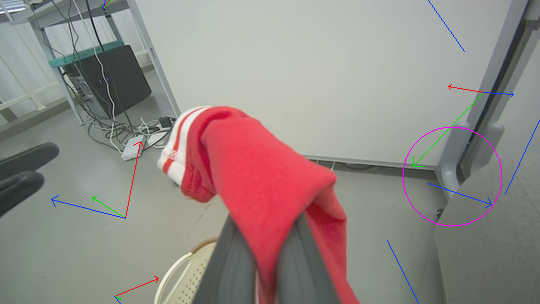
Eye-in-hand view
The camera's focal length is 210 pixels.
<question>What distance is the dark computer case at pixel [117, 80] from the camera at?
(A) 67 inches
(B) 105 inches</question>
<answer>(A)</answer>
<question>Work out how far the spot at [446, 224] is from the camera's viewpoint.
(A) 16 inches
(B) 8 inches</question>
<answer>(A)</answer>
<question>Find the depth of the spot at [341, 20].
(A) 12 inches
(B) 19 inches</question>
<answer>(B)</answer>
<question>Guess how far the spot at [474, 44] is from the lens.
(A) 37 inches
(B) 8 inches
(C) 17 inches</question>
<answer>(C)</answer>
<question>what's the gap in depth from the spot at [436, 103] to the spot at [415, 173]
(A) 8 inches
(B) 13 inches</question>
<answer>(A)</answer>
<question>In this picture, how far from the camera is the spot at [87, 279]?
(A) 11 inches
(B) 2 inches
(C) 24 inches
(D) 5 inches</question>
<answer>(C)</answer>
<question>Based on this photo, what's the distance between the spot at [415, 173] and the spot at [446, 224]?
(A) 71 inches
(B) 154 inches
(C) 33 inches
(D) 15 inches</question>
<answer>(D)</answer>
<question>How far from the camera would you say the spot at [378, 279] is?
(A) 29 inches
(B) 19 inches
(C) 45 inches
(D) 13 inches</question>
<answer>(B)</answer>
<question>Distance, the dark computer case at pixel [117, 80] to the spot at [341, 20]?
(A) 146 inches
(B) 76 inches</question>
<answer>(B)</answer>
